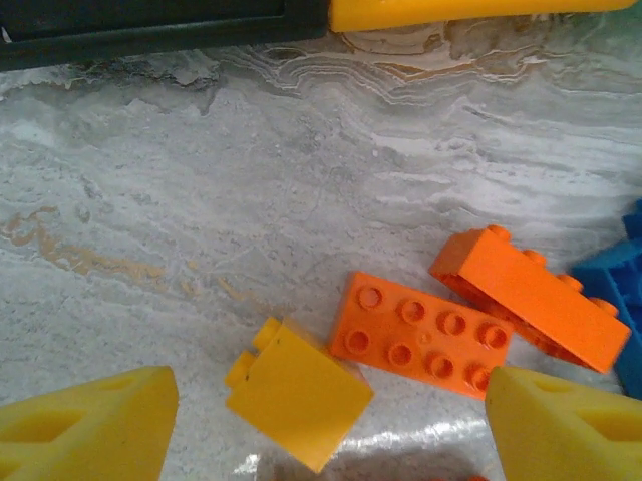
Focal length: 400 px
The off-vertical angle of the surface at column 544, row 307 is 88°.
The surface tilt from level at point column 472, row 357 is 2°.
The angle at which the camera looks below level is 85°.
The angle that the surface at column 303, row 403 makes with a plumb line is 89°.
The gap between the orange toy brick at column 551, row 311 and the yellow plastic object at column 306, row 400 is 2 inches.
